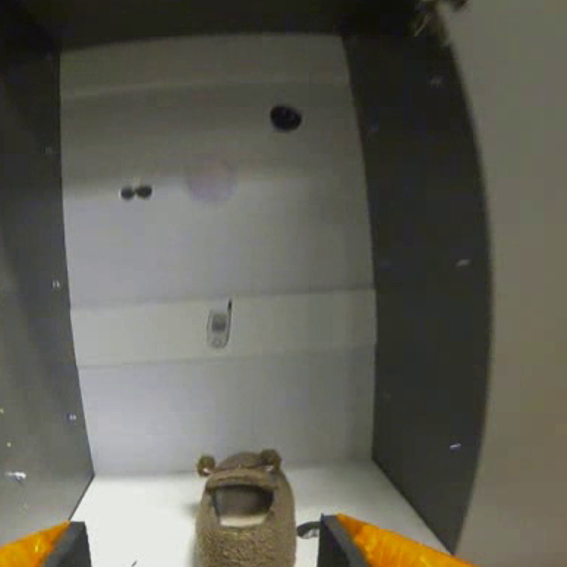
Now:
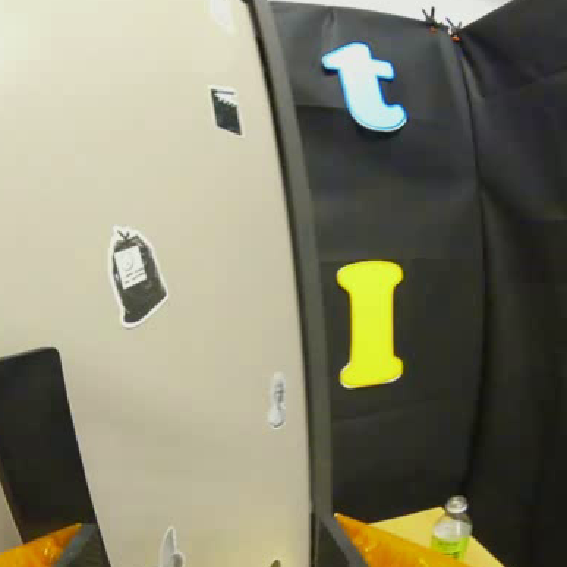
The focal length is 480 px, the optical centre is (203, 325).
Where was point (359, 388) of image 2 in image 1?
hidden
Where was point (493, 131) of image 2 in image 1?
out of view
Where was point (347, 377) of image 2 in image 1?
hidden
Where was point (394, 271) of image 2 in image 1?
hidden
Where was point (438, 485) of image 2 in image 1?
hidden
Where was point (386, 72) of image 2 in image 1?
hidden
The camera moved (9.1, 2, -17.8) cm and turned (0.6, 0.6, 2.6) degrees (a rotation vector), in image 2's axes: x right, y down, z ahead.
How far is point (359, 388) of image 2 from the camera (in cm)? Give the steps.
Match in image 1: hidden, so can't triangulate
Depth ≈ 95.5 cm
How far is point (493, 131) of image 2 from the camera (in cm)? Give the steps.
Match in image 1: out of view, so can't triangulate
Depth ≈ 83.1 cm
